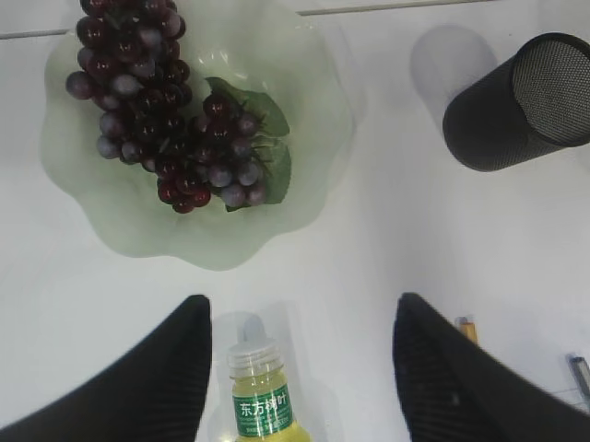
**Question:** What's the depth to pixel (548, 330), in millimeters? Return JSON.
**Answer:** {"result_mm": 408}

**Question:** Does pixel (495, 15) lie farther from the camera than pixel (111, 87)? Return JSON.
**Answer:** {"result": true}

**Question:** What distance separates pixel (548, 330) from pixel (111, 87), in millimeters? Return JSON.
**Answer:** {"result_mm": 410}

**Question:** I'd like to know the distance between pixel (371, 373) and pixel (524, 332). In millimeters, please. Return JSON.
**Answer:** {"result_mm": 143}

**Question:** What's the straight distance from pixel (215, 311) over to pixel (495, 15), in millimeters? Return JSON.
**Answer:** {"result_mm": 375}

**Question:** Tell me the distance between the camera and pixel (215, 311). In millimeters, please. Return JSON.
**Answer:** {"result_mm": 366}

**Question:** Let me know the depth of pixel (524, 332). In millimeters, please. Return JSON.
**Answer:** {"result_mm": 404}

**Question:** What's the distance to pixel (371, 373) from the camera position, in millimeters? Return JSON.
**Answer:** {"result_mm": 380}

